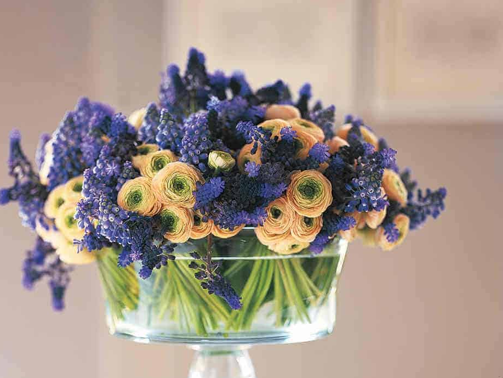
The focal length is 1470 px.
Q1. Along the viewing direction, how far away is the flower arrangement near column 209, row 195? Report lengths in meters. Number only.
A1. 1.003

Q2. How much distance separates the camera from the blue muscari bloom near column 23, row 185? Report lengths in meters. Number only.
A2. 1.135

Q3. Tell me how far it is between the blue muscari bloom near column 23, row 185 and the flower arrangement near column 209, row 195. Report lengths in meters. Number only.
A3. 0.196

